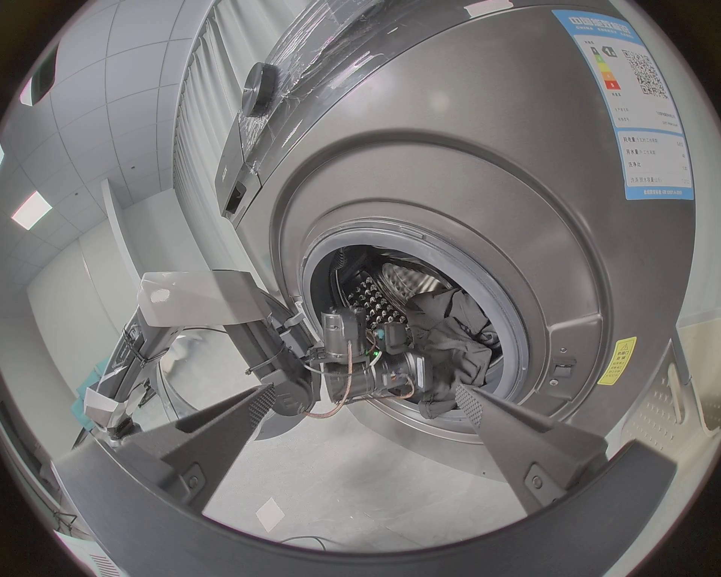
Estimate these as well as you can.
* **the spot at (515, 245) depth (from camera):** 10.4 centimeters.
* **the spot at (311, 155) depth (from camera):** 15.2 centimeters.
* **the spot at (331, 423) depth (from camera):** 67.0 centimeters.
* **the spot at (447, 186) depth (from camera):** 11.1 centimeters.
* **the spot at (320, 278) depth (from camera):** 29.2 centimeters.
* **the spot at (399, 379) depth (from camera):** 25.1 centimeters.
